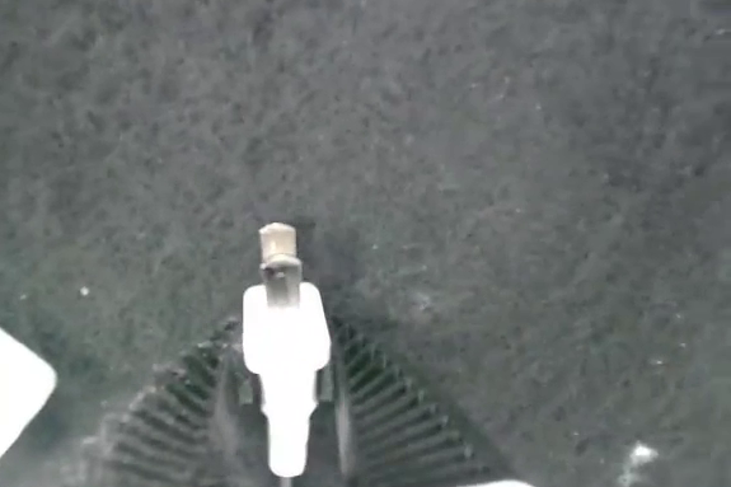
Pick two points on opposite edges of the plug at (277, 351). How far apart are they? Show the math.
Actual size ≈ 1.6 cm
Edge pixels: (245, 358), (329, 341)
Size in pixels = √((329 - 245)² + (358 - 341)²) = 86 px
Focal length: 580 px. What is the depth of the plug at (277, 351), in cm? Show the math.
Depth = focal length × actual size / size in pixels = 580 × 1.6 / 86 = 10.8 cm
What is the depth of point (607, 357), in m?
0.128
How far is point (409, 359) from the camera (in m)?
0.125
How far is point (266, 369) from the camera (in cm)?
10.9
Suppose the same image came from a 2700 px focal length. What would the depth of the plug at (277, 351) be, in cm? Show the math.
Depth = focal length × actual size / size in pixels = 2700 × 1.6 / 86 = 50.2 cm
